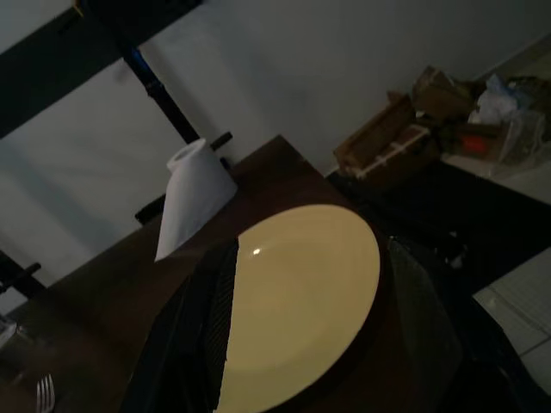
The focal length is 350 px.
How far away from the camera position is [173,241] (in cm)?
46.2

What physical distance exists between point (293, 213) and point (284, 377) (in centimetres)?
15.5

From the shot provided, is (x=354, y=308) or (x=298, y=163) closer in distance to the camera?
(x=354, y=308)

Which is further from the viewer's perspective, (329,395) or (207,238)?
(207,238)

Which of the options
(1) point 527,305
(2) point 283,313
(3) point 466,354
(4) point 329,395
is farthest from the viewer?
(1) point 527,305

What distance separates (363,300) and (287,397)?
0.073 metres

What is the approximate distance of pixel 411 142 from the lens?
1339mm

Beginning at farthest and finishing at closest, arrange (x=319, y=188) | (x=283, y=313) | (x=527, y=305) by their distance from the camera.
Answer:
(x=527, y=305) → (x=319, y=188) → (x=283, y=313)

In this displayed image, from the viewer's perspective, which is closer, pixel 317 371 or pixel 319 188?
pixel 317 371

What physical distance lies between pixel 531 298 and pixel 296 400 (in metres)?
0.833

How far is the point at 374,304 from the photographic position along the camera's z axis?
22.2 cm

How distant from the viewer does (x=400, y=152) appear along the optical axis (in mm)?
1341

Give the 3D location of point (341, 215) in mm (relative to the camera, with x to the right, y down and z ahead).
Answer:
(56, 10, 292)

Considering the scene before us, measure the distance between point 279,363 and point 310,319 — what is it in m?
0.036

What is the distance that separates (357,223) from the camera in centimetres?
27.4

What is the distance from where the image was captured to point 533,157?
3.621ft

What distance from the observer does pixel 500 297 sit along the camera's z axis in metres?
0.823

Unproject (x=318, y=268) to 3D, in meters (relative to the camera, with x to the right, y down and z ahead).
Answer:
(0.035, 0.052, 0.279)

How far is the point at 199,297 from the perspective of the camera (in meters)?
0.078

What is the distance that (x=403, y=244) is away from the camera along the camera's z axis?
9.9 centimetres

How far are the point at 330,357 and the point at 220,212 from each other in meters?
0.315

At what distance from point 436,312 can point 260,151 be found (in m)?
0.542

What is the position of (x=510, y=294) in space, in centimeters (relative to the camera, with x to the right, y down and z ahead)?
(55.5, 21.5, 81.8)
